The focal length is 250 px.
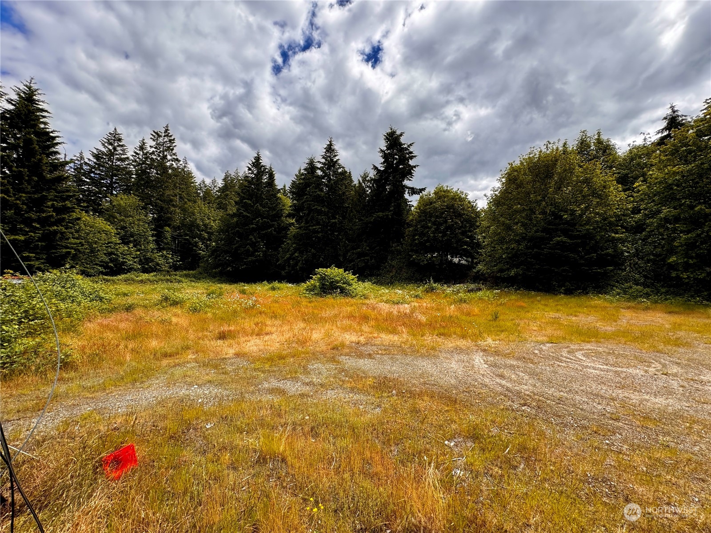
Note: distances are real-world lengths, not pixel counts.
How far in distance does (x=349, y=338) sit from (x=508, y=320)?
739 cm

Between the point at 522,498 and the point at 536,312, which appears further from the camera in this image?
the point at 536,312

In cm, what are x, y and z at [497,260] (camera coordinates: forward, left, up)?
(2192, -1263, 50)

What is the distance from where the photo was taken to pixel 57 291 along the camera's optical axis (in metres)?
10.2

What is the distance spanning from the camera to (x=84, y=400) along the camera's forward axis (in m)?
4.56

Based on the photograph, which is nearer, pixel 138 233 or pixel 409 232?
pixel 409 232

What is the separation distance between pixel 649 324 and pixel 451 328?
316 inches

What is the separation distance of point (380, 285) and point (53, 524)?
23374 mm

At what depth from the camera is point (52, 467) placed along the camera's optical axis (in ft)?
9.14

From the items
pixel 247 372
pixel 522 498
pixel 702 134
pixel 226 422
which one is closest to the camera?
pixel 522 498

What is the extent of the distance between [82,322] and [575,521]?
45.2 ft

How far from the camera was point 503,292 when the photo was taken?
19250 millimetres

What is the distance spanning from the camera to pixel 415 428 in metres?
3.85

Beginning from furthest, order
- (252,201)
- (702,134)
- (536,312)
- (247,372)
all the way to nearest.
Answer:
(252,201) > (702,134) > (536,312) > (247,372)

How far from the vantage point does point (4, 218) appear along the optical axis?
1922 centimetres

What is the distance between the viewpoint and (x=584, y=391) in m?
5.04

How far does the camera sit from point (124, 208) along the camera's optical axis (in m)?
32.8

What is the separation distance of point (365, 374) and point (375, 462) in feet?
9.39

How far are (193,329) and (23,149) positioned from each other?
86.4 ft

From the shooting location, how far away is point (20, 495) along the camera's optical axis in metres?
2.57

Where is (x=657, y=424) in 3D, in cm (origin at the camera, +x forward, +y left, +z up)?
(393, -483, -254)

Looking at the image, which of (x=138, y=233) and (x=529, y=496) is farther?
(x=138, y=233)

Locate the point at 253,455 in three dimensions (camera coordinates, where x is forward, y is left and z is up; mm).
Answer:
(3268, 1350, -2520)
